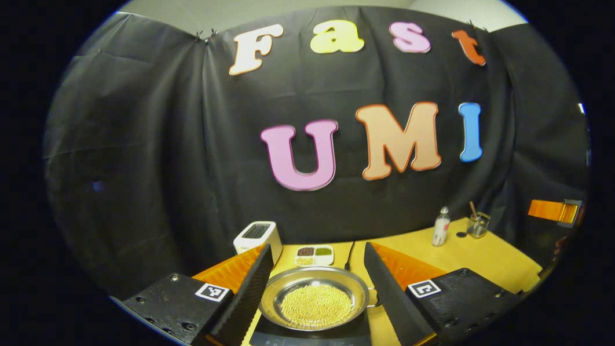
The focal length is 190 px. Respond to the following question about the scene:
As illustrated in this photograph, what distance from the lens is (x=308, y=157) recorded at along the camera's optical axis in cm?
70.2

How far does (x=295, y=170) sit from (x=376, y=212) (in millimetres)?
389

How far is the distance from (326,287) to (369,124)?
62.9 cm

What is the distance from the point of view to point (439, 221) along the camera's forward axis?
540 millimetres

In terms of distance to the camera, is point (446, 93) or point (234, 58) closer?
point (446, 93)

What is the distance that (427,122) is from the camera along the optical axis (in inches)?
22.93

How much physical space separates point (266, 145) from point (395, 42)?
748 millimetres

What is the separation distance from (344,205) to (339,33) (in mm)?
832

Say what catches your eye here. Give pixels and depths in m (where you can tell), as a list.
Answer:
- black cord (350, 248)
- glass jar (479, 225)
- white toaster (256, 236): 0.607 m
- bottle (440, 226): 0.535 m
- steel pot (350, 292): 0.398 m

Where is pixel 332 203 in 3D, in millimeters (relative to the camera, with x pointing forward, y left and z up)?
(728, -98, -141)

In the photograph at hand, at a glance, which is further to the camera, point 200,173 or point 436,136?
point 200,173

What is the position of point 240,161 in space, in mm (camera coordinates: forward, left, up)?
(738, 281, 52)

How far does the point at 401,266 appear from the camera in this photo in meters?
0.095

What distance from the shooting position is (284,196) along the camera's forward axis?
745 mm

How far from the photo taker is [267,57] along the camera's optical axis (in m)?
0.631

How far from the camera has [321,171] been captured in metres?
0.703

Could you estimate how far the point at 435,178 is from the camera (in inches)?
25.39
